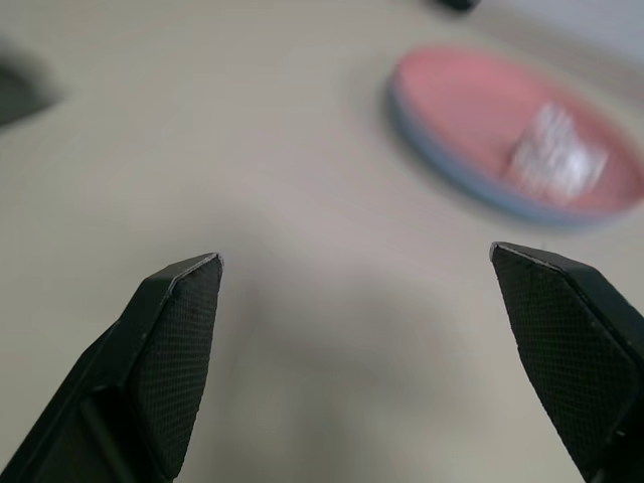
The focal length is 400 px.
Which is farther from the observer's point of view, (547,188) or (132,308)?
(547,188)

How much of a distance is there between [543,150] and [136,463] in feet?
0.93

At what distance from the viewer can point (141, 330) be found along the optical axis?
63 millimetres

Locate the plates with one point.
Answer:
[513,150]

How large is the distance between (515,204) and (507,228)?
0.02m

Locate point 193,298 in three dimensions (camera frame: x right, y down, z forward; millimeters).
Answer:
(-25, 12, 80)

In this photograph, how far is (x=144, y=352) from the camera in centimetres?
6.1

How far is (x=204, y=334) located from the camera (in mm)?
87

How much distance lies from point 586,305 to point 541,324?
13 mm

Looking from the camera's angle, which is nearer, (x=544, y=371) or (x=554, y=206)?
(x=544, y=371)

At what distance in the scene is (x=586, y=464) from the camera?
6.6 cm

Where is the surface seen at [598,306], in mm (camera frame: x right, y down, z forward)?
(46, 11, 65)

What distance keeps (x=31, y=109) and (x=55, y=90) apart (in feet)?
0.07

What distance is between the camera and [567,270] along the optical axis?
7.4 centimetres

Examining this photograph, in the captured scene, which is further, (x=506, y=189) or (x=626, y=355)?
(x=506, y=189)

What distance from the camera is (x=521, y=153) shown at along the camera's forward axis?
0.894 ft

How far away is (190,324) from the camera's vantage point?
78 millimetres

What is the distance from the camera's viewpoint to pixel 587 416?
0.217 ft
